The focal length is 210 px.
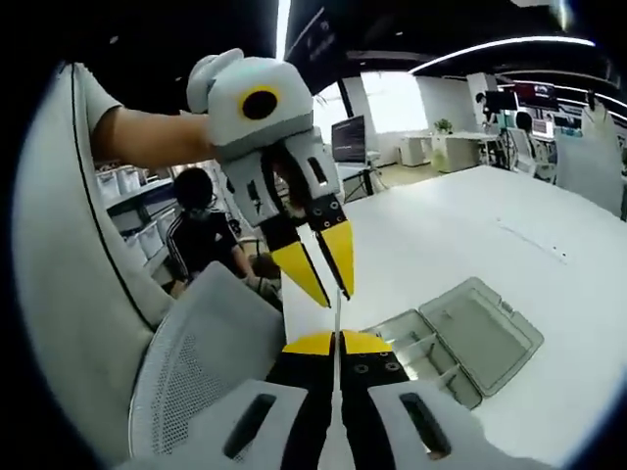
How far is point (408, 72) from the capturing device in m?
3.650

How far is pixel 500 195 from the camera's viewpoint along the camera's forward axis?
1.849 ft

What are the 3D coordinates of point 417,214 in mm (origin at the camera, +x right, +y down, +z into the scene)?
(278, -74, 602)

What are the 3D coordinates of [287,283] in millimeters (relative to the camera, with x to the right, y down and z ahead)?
(-95, 104, 466)

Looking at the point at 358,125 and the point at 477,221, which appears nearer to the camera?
the point at 477,221

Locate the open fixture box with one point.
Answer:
(460,338)

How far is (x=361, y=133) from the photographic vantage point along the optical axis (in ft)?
2.653

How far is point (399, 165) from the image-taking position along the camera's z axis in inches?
185.40

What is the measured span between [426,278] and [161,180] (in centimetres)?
229.6

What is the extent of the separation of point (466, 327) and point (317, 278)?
9.05 inches

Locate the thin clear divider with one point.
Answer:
(338, 294)

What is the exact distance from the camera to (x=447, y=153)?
3191 mm

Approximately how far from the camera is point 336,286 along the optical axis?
412 millimetres

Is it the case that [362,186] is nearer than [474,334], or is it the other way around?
[474,334]

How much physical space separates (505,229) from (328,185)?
526mm

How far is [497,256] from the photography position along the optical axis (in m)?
0.333

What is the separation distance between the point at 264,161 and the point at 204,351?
0.799 ft

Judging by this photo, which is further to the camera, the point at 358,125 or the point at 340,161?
the point at 340,161

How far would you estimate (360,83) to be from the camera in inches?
147.55
